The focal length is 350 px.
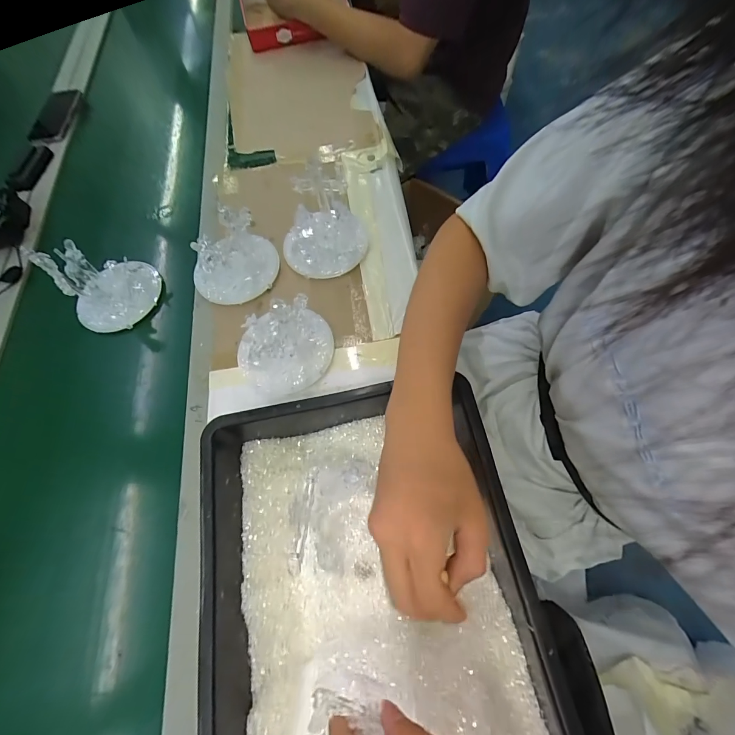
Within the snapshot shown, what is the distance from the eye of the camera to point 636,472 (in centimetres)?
28.5

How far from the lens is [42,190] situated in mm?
714

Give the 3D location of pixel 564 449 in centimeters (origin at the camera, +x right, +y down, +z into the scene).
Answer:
(23.0, 9.6, 40.5)

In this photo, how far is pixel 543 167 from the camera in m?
0.28

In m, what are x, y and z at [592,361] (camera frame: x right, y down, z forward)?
(0.191, -0.005, 0.294)

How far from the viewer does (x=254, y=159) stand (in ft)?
2.16

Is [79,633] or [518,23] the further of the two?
[518,23]

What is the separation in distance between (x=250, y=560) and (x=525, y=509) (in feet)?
1.09

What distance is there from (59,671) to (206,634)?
57.3 cm

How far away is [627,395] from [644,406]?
0.045 ft

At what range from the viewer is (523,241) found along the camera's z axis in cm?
30.9

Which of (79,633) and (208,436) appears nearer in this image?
(208,436)

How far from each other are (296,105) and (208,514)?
0.84 metres

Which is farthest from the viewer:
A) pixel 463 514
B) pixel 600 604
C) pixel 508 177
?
pixel 600 604

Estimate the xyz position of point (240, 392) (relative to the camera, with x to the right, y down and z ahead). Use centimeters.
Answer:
(-16.8, 3.3, 46.0)

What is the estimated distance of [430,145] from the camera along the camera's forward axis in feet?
3.02

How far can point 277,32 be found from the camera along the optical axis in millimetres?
802

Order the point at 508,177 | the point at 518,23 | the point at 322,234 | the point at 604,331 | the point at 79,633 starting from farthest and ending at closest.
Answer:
the point at 518,23 > the point at 79,633 > the point at 322,234 > the point at 508,177 > the point at 604,331

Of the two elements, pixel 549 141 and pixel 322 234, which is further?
pixel 322 234

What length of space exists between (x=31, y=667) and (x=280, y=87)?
1.17 metres

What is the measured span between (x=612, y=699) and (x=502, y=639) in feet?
1.86

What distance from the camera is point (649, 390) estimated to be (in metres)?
0.25

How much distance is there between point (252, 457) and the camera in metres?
0.39
